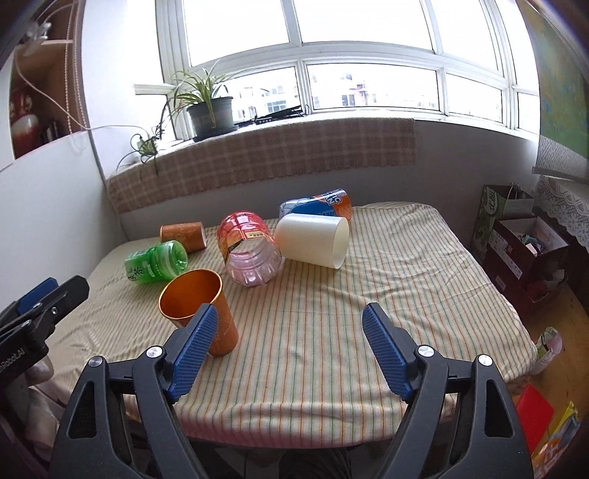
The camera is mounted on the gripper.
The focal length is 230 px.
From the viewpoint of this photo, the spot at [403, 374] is 6.2 centimetres away.
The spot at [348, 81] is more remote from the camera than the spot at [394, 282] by 73.5 centimetres.
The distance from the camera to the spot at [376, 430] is 13.6 centimetres.
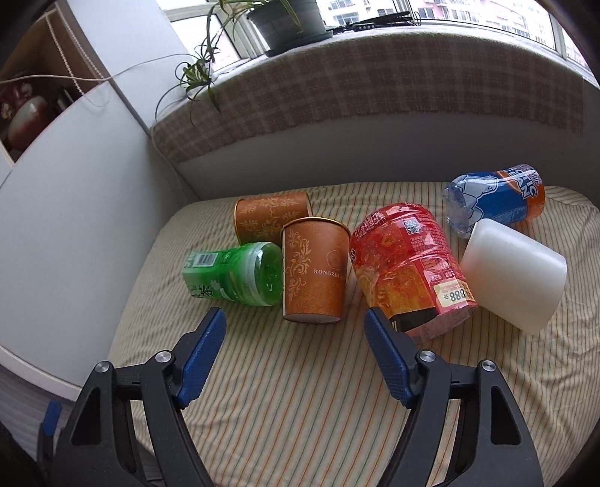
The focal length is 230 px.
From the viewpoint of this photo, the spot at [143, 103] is 40.4 centimetres away.
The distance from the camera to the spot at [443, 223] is 22.3 centimetres.
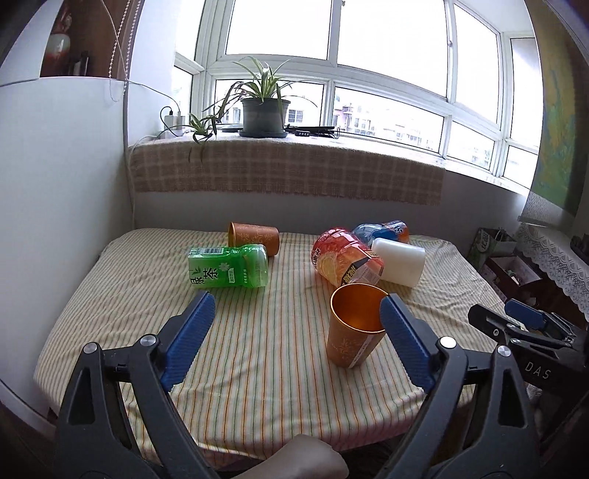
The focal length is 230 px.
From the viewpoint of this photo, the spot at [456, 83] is 103.9 centimetres away.
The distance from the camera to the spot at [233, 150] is 51.2 centimetres.
